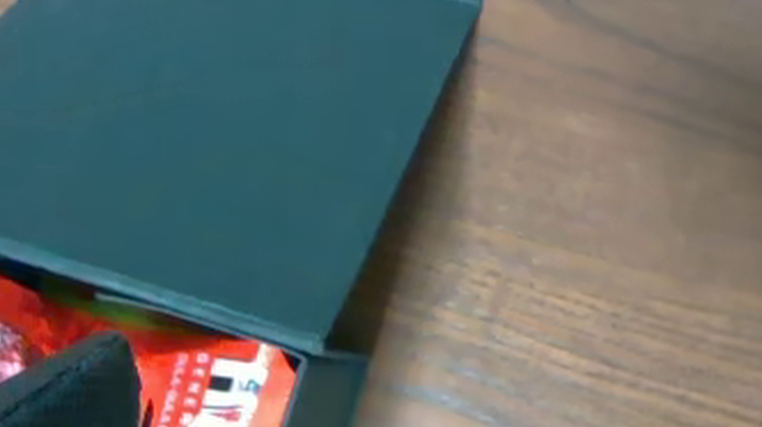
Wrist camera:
> To bring the red packet at column 187, row 405 and the gripper together by moving only the red packet at column 187, row 405, which way should it go in the camera view: right or left?
A. right B. left
A. right
> Which way should the camera turn, left or right, for the lid at column 255, row 51 to still be visible after whatever is at the centre of the current view has left the frame?
A. left B. right
A. left
> Should a centred tool travel towards or away from the left side of the frame to grab the red packet at column 187, row 405?
A. away from B. towards
B. towards
